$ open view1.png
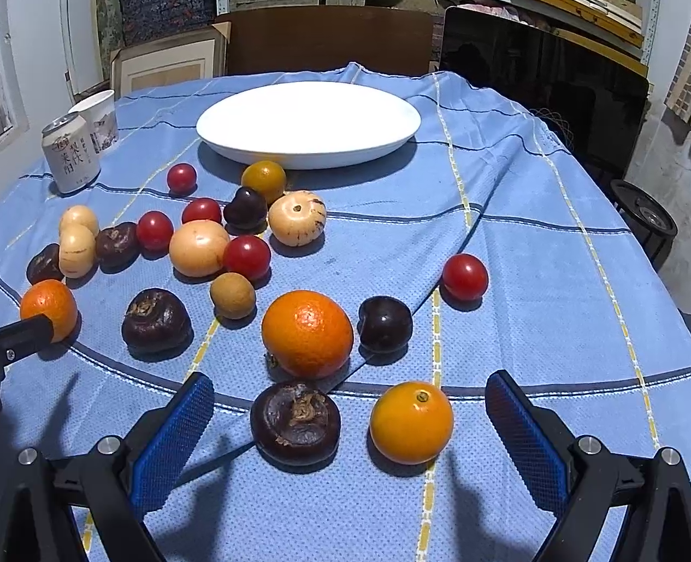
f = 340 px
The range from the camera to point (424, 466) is 5.5 in.
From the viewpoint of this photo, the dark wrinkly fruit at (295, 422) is 5.3 in away.
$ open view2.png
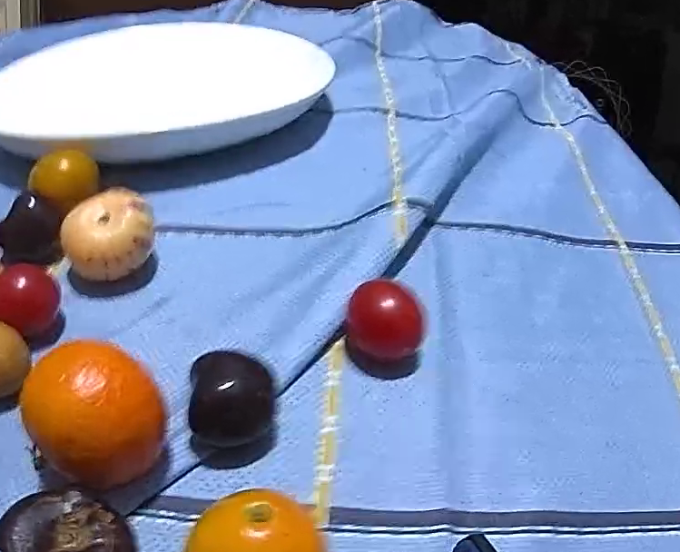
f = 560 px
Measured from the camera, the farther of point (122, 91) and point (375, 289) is point (122, 91).
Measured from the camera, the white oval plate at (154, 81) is 16.3 in away.
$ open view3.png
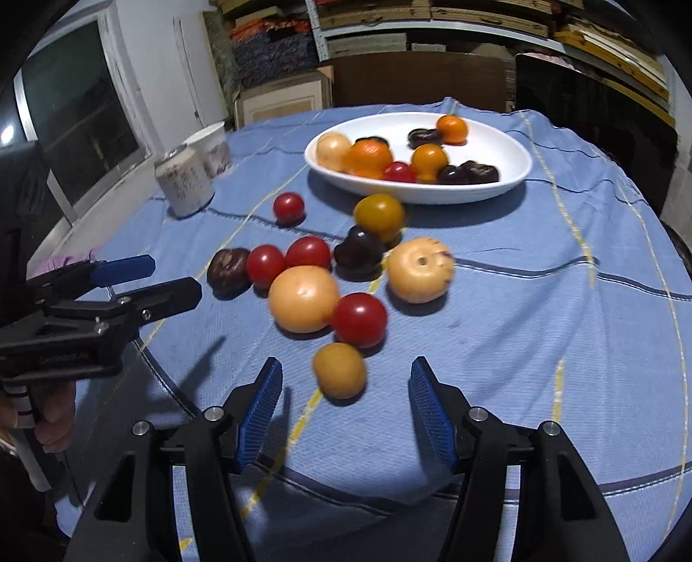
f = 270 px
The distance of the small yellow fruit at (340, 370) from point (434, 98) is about 50.6 in.
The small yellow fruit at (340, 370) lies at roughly 4.7 in from the camera.
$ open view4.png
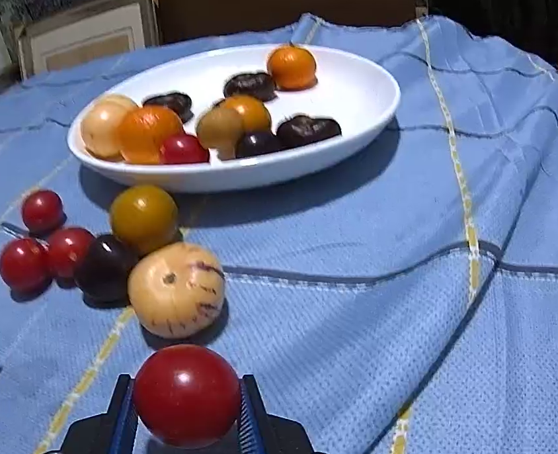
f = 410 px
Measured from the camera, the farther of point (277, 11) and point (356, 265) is point (277, 11).
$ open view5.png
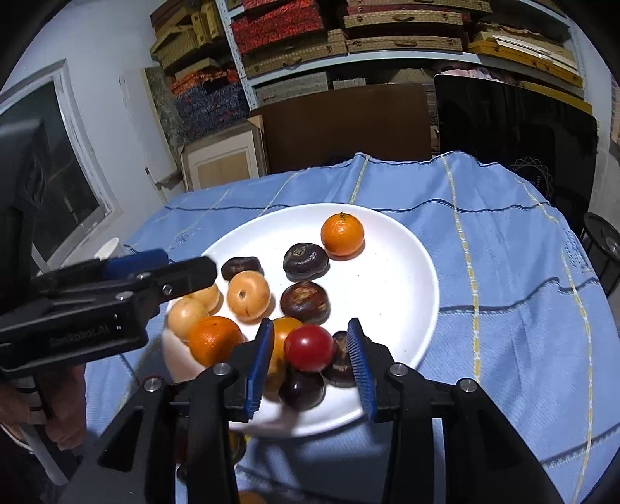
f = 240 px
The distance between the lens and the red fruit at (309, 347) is 5.1 in.
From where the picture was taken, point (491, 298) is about 6.8 in away.
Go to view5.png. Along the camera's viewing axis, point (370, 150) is 40.1 in out.
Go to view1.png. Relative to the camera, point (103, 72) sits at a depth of 42.7 in.
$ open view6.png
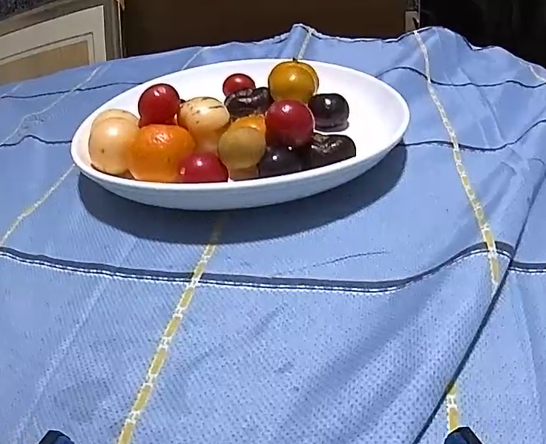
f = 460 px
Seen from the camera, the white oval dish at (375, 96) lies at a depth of 14.6 in.
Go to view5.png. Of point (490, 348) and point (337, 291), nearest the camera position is point (490, 348).
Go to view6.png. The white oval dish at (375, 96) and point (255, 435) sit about 11.7 in from each other.
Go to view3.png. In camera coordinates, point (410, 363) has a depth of 5.4 in.
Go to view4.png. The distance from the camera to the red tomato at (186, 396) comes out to 3.7 in.
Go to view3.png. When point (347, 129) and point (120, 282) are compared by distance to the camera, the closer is point (120, 282).
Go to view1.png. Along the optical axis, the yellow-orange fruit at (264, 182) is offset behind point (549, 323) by 2.1 in.
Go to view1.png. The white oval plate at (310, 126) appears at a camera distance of 15.1 in.
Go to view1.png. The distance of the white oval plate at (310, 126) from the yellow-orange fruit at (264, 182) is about 7.0 in.
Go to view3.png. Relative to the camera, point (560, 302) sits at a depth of 5.2 in.
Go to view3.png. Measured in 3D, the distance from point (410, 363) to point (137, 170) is 58.6 in.
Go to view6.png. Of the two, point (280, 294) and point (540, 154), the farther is point (540, 154).
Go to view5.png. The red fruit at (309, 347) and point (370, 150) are 43.3 in apart.
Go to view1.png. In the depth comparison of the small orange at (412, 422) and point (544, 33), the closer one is the small orange at (412, 422).
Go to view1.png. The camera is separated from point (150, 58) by 42.1 in.
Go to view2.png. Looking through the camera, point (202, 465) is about 6.4 in away.
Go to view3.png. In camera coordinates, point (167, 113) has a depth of 35.5 in.
